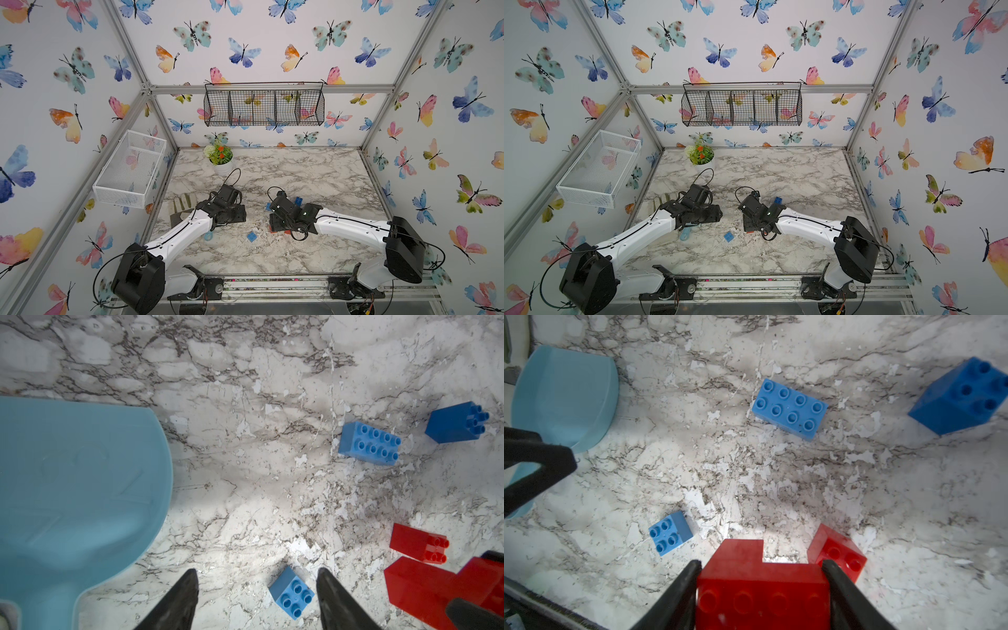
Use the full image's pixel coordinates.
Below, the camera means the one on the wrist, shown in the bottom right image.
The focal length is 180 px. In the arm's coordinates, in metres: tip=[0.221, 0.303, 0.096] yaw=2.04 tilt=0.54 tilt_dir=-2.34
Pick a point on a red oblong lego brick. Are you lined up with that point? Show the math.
Red oblong lego brick: pixel (760, 588)
Going straight down, the gripper lands at: (758, 572)
Error right in the picture ≈ 0.006 m
Error up in the picture ≈ 0.008 m, ignoring height (the point only appears below the landing spot because of the viewpoint)
Picture right, in the arm's axes = (cos(yaw), sin(yaw)) = (cos(2.04), sin(2.04)) = (-0.452, 0.892)
Picture up, in the arm's axes = (-sin(yaw), cos(yaw)) = (-0.892, -0.452)
Move = error right × picture right + error up × picture up = 0.006 × (-0.452, 0.892) + 0.008 × (-0.892, -0.452) = (-0.010, 0.002) m
New position = tip + move = (0.221, 0.303) + (-0.010, 0.002) = (0.211, 0.305) m
Distance to move = √((-0.010)² + 0.002²) = 0.010 m
Lined up (within 0.02 m)? 0.010 < 0.02, so yes
